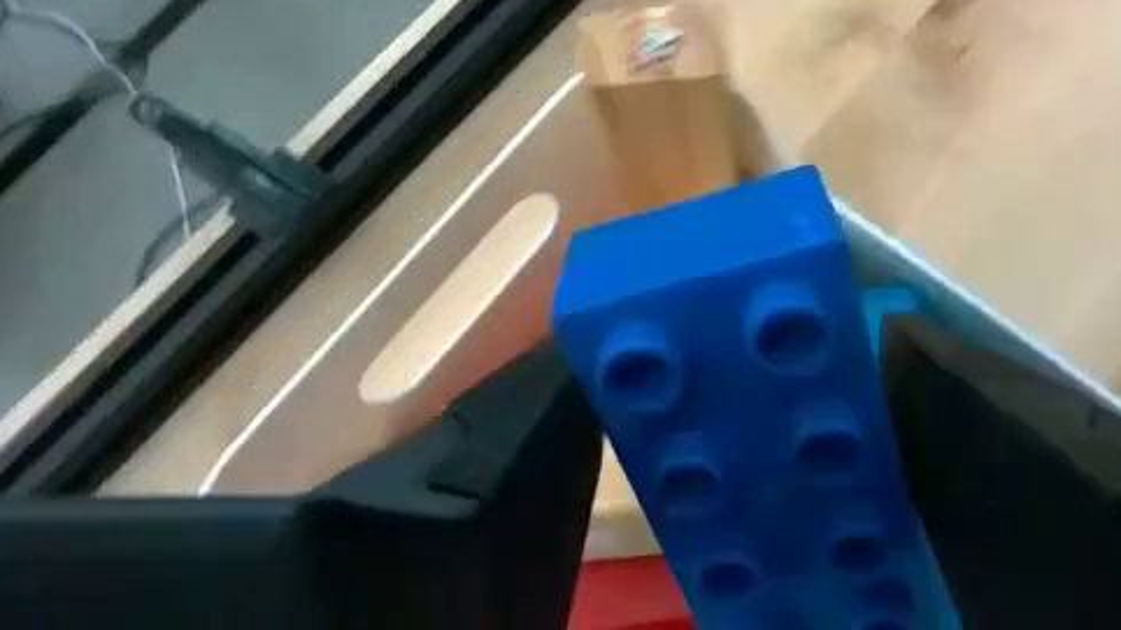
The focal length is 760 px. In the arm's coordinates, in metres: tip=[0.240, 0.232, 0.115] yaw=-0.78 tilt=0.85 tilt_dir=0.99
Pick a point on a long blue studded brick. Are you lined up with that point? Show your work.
Long blue studded brick: at (747, 403)
Going straight down, the gripper lands at: (742, 349)
Gap right in the image ≈ 0.003 m
Gap up in the image ≈ -0.013 m
Image right, in the arm's axes = (cos(yaw), sin(yaw)) = (cos(-0.78), sin(-0.78)) = (0.711, -0.703)
Image up, in the arm's axes = (-sin(yaw), cos(yaw)) = (0.703, 0.711)
Move = gap right · image right + gap up · image up = 0.003 · (0.711, -0.703) + (-0.013) · (0.703, 0.711) = (-0.007, -0.011) m
Goal = tip + move = (0.240, 0.232) + (-0.007, -0.011) = (0.233, 0.221) m
Distance to move = √((-0.007)² + (-0.011)²) = 0.013 m
Lined up (within 0.02 m)? 0.013 < 0.02, so yes
